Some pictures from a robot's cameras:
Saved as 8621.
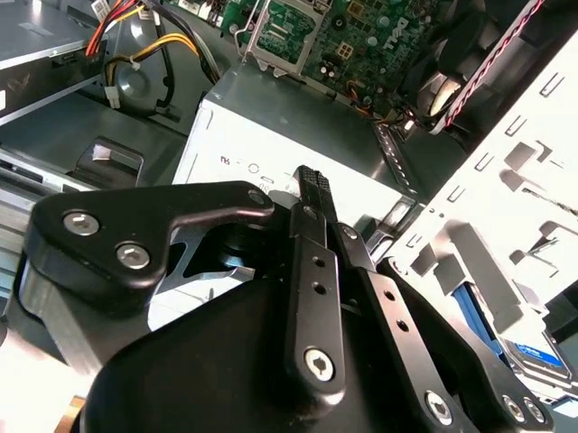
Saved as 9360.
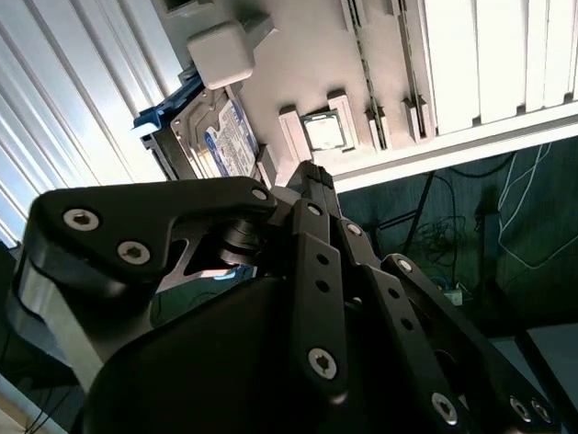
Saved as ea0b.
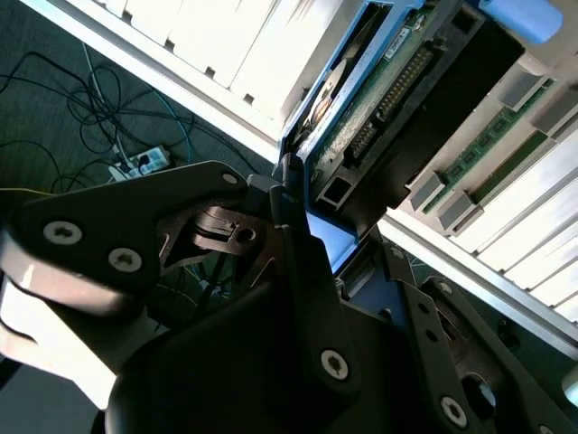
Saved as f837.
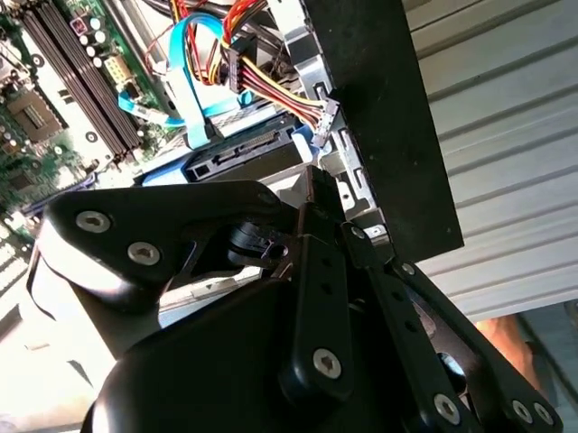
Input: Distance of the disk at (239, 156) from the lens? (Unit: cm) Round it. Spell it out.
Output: twenty centimetres
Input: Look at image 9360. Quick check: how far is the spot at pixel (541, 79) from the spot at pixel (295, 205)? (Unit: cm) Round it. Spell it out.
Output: thirty-three centimetres
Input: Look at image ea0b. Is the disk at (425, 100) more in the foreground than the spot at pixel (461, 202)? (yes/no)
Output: yes
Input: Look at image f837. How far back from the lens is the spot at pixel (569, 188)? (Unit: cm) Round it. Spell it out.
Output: thirty-six centimetres
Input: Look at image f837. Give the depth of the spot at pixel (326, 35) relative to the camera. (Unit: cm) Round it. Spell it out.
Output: fourteen centimetres
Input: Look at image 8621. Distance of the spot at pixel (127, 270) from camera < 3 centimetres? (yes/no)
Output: no
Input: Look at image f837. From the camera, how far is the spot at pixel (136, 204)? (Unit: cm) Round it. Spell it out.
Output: nine centimetres
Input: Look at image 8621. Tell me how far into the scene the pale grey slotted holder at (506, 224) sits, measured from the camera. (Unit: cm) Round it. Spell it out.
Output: forty-one centimetres
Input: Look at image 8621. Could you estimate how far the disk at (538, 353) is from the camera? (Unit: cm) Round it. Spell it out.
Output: thirty-five centimetres
